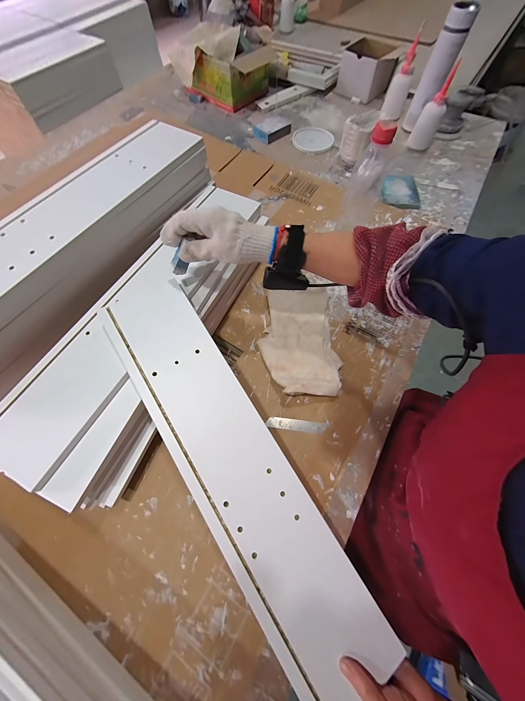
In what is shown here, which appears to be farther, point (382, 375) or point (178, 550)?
point (382, 375)

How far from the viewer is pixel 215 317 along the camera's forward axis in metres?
0.44

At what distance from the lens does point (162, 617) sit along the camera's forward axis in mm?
298

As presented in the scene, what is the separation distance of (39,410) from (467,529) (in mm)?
467

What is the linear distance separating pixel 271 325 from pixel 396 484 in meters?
0.32

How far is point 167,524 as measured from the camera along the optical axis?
1.108 ft

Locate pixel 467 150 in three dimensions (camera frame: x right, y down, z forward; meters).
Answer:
(0.616, -0.601, 0.711)

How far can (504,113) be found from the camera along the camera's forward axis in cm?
171.1

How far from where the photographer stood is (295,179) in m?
0.64

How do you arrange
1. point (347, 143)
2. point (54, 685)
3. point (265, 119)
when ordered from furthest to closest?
point (265, 119) > point (347, 143) > point (54, 685)

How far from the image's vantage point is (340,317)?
474 mm

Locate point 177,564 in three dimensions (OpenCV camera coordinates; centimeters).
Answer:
(-11.5, 28.9, 32.0)

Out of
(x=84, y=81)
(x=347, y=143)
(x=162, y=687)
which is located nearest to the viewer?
(x=162, y=687)

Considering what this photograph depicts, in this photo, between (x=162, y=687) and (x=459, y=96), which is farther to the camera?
(x=459, y=96)

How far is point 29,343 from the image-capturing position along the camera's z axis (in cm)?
37.9

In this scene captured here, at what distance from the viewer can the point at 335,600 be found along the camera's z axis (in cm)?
27.8

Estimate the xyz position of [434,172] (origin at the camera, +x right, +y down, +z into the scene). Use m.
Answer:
(0.488, -0.505, 0.670)

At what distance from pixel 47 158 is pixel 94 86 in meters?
1.00

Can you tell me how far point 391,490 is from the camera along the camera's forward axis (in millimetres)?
336

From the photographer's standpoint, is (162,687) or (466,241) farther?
(162,687)

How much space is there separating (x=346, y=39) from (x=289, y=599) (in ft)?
6.11

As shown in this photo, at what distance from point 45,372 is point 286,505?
37.1 centimetres

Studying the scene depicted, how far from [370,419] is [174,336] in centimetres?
34.1
